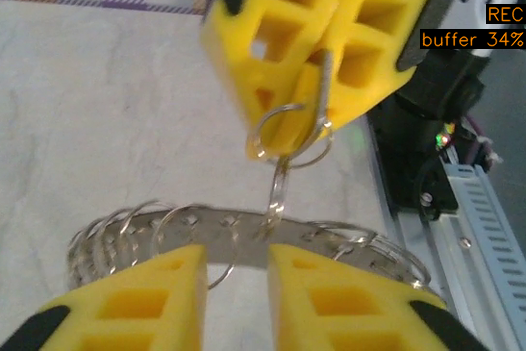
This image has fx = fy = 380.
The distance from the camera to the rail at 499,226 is 37.7cm.
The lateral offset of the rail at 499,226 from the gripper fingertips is 26.8cm to the right.
